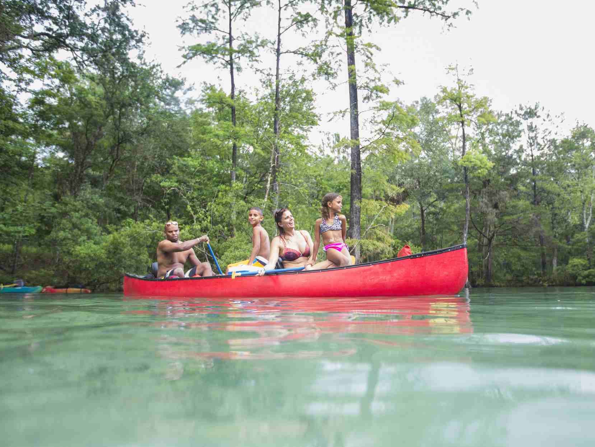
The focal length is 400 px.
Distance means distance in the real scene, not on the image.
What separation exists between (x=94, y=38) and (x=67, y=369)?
37.7 feet

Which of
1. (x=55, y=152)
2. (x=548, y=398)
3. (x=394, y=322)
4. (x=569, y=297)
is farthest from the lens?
(x=55, y=152)

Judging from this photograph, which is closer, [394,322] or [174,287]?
[394,322]

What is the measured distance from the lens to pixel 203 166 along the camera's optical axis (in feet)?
51.2

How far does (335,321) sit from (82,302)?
429 centimetres

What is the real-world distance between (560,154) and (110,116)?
28867 mm

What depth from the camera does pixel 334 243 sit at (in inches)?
233

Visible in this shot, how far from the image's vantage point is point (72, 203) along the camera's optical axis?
54.8ft

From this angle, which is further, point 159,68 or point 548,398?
point 159,68

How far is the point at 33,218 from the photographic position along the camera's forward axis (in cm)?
1565

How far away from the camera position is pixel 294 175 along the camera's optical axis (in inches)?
586

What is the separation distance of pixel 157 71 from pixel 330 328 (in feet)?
68.5

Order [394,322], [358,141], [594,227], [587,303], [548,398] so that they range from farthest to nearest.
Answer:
[594,227]
[358,141]
[587,303]
[394,322]
[548,398]

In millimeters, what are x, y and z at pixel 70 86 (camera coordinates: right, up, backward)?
(-9496, 5740, -17461)

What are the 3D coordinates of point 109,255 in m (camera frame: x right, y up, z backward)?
(-6.52, -1.13, -14.28)

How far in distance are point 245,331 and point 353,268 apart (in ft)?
11.3

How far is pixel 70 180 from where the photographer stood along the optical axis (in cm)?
1947

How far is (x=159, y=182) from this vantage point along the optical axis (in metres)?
16.9

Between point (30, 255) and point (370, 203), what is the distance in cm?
1604

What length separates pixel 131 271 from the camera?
1453cm

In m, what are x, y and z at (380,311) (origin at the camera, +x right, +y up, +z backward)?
(0.62, -0.66, -2.90)

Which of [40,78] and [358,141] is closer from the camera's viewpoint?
[358,141]

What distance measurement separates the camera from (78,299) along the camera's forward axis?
6.98m
